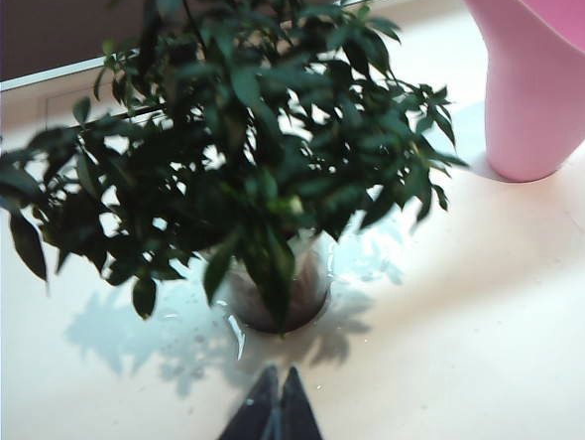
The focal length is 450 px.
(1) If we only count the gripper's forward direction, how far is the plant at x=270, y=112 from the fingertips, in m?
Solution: About 0.105m
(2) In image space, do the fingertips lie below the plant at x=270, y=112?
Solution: Yes
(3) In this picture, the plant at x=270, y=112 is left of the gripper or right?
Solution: Left
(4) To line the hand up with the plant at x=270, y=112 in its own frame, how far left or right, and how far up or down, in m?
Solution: Left: 0.013m, up: 0.025m
